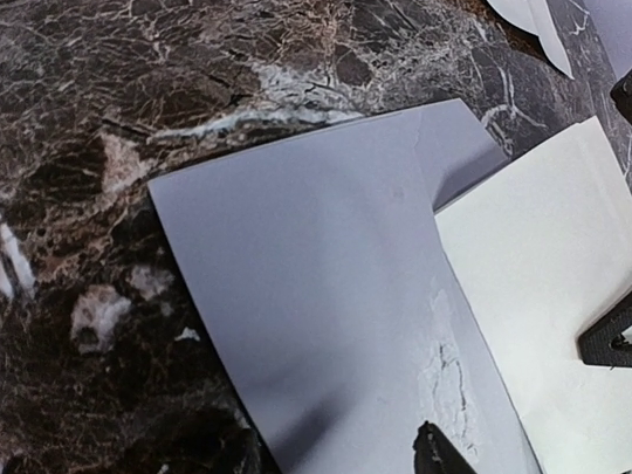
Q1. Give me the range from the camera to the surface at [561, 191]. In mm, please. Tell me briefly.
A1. The surface at [561, 191] is at a depth of 141 mm.

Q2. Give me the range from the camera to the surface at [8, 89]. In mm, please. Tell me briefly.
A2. The surface at [8, 89] is at a depth of 73 mm.

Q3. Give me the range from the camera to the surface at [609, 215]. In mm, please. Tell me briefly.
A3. The surface at [609, 215] is at a depth of 137 mm.

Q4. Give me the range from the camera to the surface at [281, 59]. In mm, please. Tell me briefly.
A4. The surface at [281, 59] is at a depth of 117 mm.

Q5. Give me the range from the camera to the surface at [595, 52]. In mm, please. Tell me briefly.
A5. The surface at [595, 52] is at a depth of 358 mm.

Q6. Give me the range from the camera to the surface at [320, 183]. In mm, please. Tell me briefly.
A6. The surface at [320, 183] is at a depth of 119 mm.

